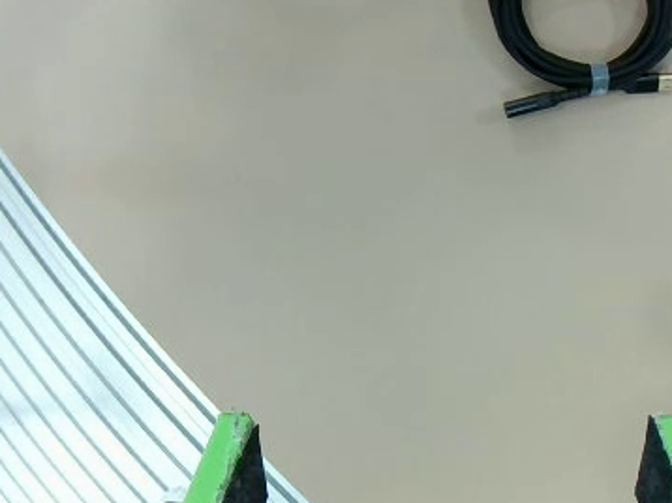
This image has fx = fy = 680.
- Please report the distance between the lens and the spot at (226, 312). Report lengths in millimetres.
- about 459 millimetres
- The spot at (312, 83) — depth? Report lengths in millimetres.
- about 450 millimetres
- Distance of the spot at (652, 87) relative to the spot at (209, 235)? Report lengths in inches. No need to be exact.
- about 12 inches
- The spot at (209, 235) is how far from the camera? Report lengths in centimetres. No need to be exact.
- about 46 centimetres
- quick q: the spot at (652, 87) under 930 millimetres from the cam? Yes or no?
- yes
